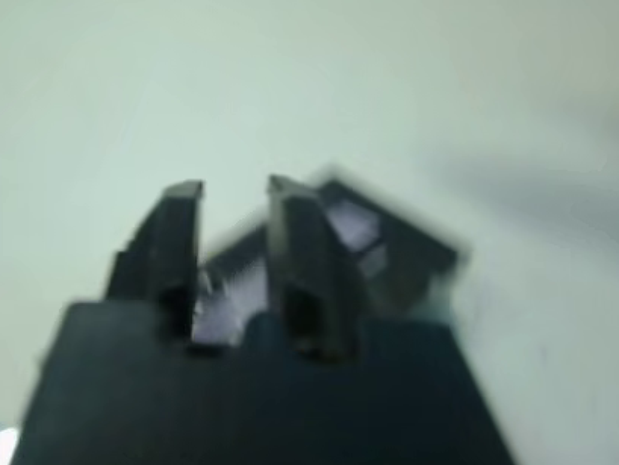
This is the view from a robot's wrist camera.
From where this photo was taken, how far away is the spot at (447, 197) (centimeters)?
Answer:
19.5 centimeters
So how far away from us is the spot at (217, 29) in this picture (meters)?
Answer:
0.284 meters
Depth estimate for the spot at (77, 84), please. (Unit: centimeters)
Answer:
23.8 centimeters
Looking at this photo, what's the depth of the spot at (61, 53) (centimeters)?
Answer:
25.9 centimeters
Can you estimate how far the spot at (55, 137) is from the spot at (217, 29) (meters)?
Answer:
0.132 meters
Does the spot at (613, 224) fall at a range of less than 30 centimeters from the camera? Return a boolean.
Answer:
true
